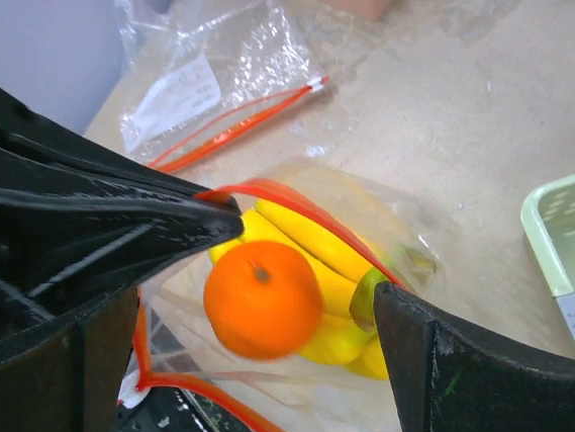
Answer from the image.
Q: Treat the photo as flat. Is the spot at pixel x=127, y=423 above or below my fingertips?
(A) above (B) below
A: B
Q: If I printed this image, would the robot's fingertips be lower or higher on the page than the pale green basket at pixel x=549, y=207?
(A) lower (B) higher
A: A
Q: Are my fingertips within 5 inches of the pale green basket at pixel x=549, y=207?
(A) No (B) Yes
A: A
